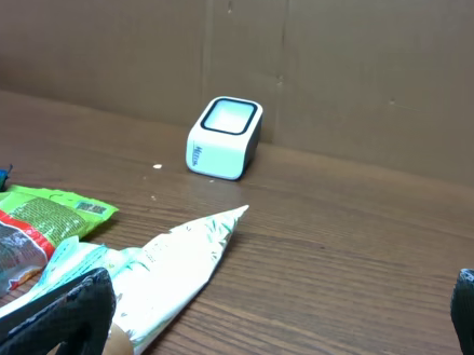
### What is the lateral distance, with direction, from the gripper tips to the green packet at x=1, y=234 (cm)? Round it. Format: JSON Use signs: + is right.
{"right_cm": -25}

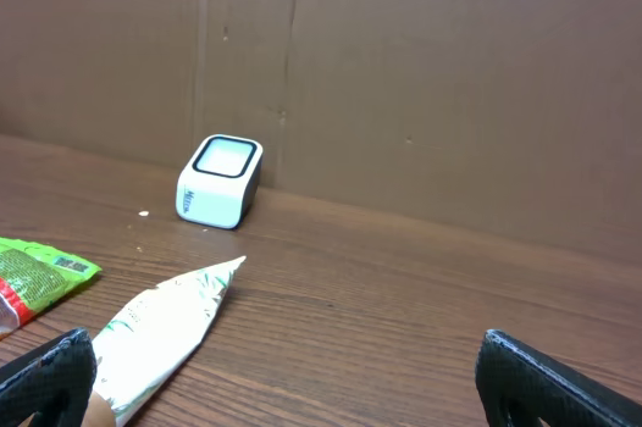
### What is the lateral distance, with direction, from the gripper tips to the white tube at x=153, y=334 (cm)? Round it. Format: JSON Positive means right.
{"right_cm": -10}

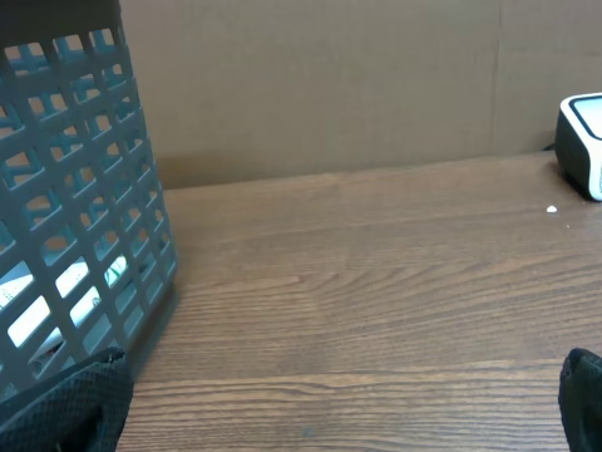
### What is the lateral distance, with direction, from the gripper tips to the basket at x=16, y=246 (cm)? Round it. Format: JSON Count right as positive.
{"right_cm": -16}

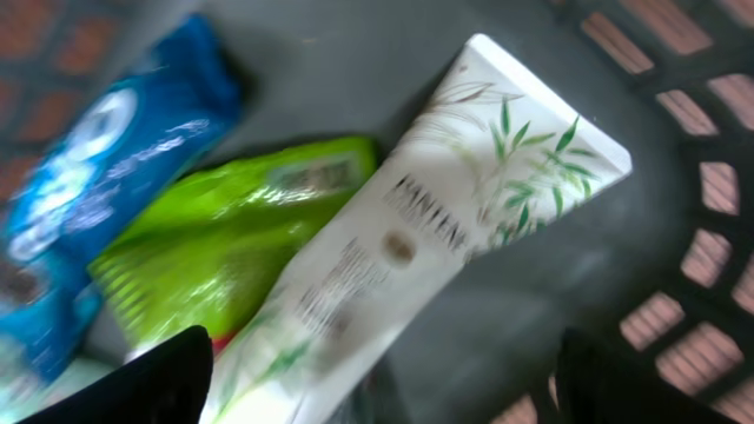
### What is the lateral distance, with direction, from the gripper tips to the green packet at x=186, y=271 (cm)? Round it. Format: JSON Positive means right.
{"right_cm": -8}

